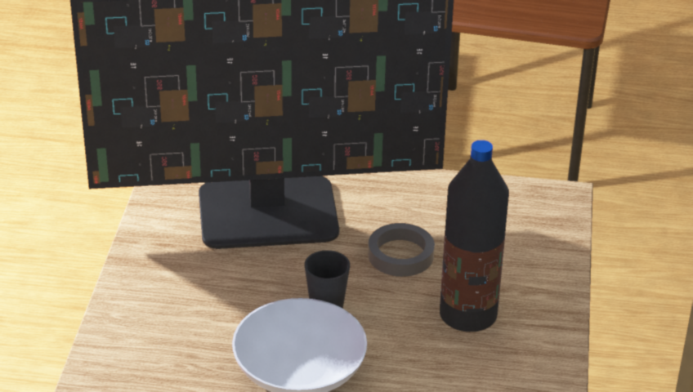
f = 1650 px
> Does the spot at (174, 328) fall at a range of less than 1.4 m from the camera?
no
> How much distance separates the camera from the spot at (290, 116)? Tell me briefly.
Around 2.56 m.
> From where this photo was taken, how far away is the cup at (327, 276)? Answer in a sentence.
The camera is 2.49 m from the cup at (327, 276).
